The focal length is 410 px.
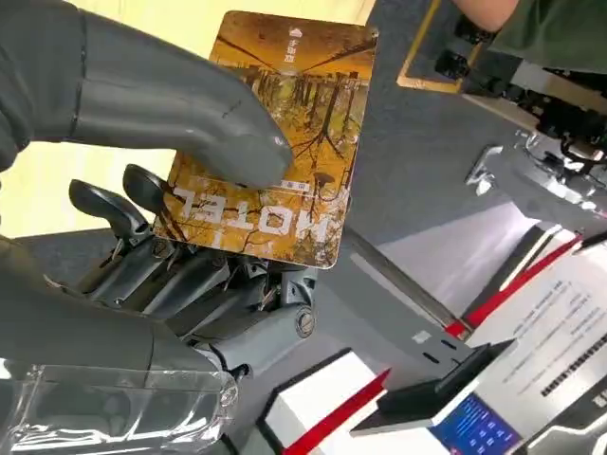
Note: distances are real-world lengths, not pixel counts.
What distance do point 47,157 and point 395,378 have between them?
1.108 metres

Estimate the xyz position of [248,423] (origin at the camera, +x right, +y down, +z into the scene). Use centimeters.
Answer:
(-44.7, 159.8, 329.5)

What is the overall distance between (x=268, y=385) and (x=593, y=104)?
2622 mm

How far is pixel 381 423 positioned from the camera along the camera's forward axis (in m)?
1.078

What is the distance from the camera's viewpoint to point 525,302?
18.918ft

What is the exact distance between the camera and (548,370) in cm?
559.7

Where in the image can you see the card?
[321, 114]

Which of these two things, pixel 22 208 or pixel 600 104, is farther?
pixel 600 104

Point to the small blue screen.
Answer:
(471, 427)

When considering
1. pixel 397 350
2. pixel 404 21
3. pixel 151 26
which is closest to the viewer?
pixel 151 26

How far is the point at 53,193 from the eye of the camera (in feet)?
1.056

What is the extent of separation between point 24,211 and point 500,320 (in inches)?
260.09

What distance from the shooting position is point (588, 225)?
106.95 inches

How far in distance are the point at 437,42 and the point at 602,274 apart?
15.405 ft

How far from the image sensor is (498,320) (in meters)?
6.031

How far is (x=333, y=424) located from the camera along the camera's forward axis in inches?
46.52

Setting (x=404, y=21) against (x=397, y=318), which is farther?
(x=404, y=21)

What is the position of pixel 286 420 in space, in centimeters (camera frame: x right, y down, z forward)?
(-13.3, 150.8, 317.3)

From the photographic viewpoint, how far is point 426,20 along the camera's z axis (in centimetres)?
177.0
